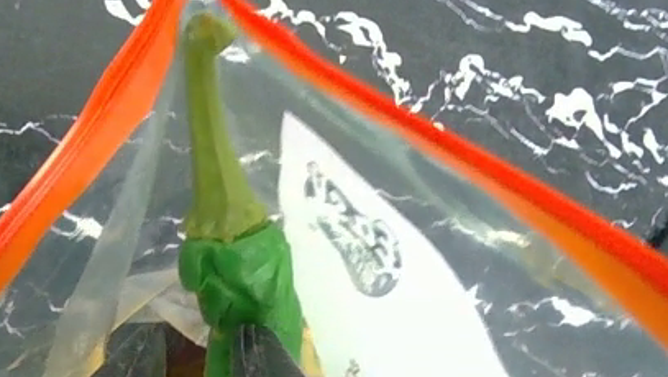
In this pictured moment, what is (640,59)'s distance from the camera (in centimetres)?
49.7

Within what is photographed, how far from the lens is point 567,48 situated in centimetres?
46.5

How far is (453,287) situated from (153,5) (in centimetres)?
20.4

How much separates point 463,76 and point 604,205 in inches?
4.58

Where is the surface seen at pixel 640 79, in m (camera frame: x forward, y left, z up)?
(0.492, -0.193, 0.068)

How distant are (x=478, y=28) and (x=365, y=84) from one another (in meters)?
0.092

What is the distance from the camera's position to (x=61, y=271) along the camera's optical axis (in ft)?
0.922

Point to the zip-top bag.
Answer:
[391,266]

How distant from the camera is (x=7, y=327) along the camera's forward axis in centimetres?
26.5

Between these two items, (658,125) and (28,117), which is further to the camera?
(658,125)

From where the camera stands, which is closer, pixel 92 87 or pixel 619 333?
pixel 92 87

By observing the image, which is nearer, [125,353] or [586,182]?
[125,353]

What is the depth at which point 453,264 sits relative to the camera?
37.9cm

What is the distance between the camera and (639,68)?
0.494 m

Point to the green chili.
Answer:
[227,266]

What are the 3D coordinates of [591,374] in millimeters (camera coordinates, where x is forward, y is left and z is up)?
(405, -140, -103)

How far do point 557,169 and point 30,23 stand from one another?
29.6 centimetres

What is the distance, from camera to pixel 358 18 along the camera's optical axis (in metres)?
0.393

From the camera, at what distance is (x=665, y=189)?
474 mm
